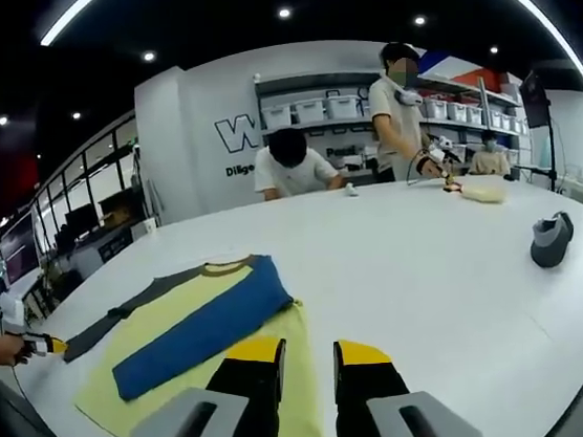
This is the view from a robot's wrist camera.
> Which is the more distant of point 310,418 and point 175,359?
point 175,359
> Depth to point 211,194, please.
approx. 2.758 m
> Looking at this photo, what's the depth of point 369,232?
approx. 0.551 m
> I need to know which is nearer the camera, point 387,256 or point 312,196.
point 387,256
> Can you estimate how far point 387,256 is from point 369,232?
approx. 0.141 m
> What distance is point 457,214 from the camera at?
approx. 0.549 m
